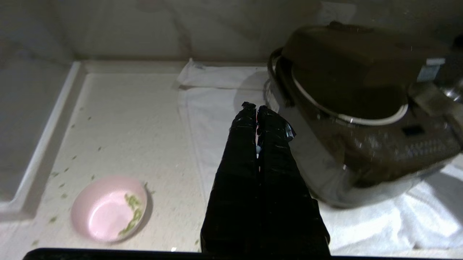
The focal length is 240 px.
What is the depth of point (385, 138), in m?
0.345
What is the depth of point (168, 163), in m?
0.504
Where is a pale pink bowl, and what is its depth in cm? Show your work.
Position in the image: (102, 212)
Edges: (98, 240), (118, 176)
Span in pixels = √((118 - 98)² + (240 - 176)²) = 67 px
Real span ≈ 11.0 cm
Distance = focal length × real span / span in pixels = 240 × 11.0 / 67 = 39.4 cm
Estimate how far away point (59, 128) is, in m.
0.498
